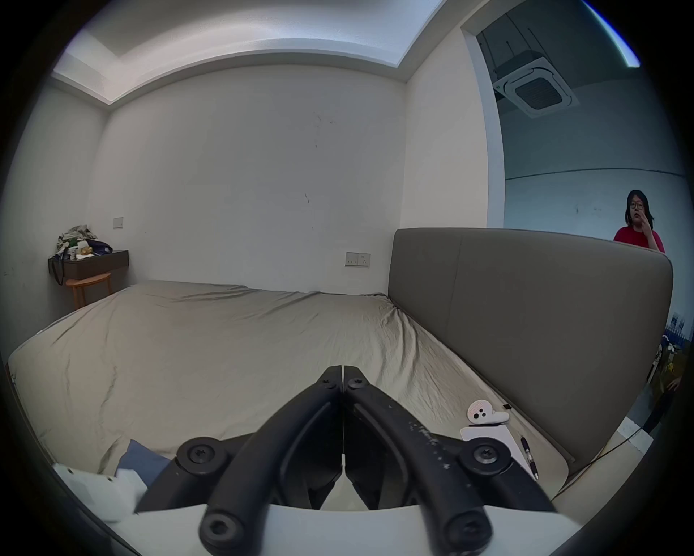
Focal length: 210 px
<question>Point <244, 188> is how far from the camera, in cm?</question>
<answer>The camera is 122.2 cm from point <244, 188>.</answer>
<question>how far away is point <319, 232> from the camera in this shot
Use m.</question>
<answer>1.378 m.</answer>
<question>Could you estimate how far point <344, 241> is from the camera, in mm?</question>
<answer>It's roughly 1422 mm from the lens.</answer>
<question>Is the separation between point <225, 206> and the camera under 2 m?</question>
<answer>yes</answer>
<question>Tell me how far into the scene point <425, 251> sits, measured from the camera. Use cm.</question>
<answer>Around 99.5 cm.</answer>
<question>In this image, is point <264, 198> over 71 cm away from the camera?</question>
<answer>yes</answer>
